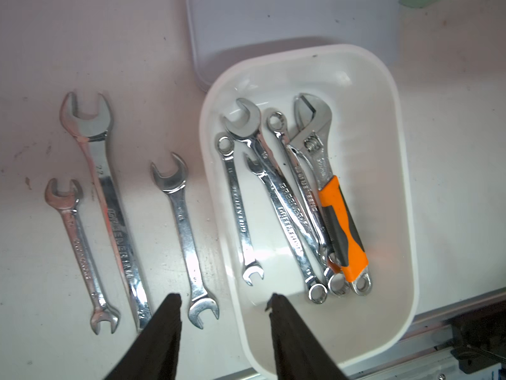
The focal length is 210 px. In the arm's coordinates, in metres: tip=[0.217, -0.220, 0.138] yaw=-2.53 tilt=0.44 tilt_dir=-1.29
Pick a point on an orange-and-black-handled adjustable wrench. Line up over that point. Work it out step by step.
Orange-and-black-handled adjustable wrench: pixel (307, 144)
Where the gripper would land: (205, 232)
Offset right in the picture ≈ 0.106 m
Offset up in the picture ≈ 0.085 m
Picture right, in the arm's axes = (cos(yaw), sin(yaw)) = (cos(-2.53), sin(-2.53)) = (-0.819, -0.574)
Picture up, in the arm's axes = (-sin(yaw), cos(yaw)) = (0.574, -0.819)
Move = offset right * picture right + offset up * picture up = 0.106 * (-0.819, -0.574) + 0.085 * (0.574, -0.819) = (-0.038, -0.130) m
Goal = tip + move = (0.217, -0.220) + (-0.038, -0.130) = (0.179, -0.350) m
Length of the move = sqrt((-0.038)^2 + (-0.130)^2) = 0.135 m
Lined up before the move (within 0.02 m)? 0.135 >= 0.02, so no
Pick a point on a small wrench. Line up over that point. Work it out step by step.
Small wrench: pixel (225, 144)
Where the gripper would land: (205, 232)
Offset right in the picture ≈ 0.022 m
Offset up in the picture ≈ 0.085 m
Picture right, in the arm's axes = (cos(yaw), sin(yaw)) = (cos(-2.53), sin(-2.53)) = (-0.819, -0.574)
Picture up, in the arm's axes = (-sin(yaw), cos(yaw)) = (0.574, -0.819)
Move = offset right * picture right + offset up * picture up = 0.022 * (-0.819, -0.574) + 0.085 * (0.574, -0.819) = (0.031, -0.082) m
Goal = tip + move = (0.217, -0.220) + (0.031, -0.082) = (0.248, -0.302) m
Length of the move = sqrt(0.031^2 + (-0.082)^2) = 0.088 m
Lined up before the move (within 0.02 m)? 0.088 >= 0.02, so no
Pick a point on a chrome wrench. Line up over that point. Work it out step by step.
Chrome wrench: pixel (88, 131)
Where the gripper would land: (205, 232)
Offset right in the picture ≈ -0.108 m
Offset up in the picture ≈ 0.094 m
Picture right, in the arm's axes = (cos(yaw), sin(yaw)) = (cos(-2.53), sin(-2.53)) = (-0.819, -0.574)
Picture up, in the arm's axes = (-sin(yaw), cos(yaw)) = (0.574, -0.819)
Move = offset right * picture right + offset up * picture up = -0.108 * (-0.819, -0.574) + 0.094 * (0.574, -0.819) = (0.142, -0.015) m
Goal = tip + move = (0.217, -0.220) + (0.142, -0.015) = (0.359, -0.235) m
Length of the move = sqrt(0.142^2 + (-0.015)^2) = 0.143 m
Lined up before the move (within 0.02 m)? 0.143 >= 0.02, so no
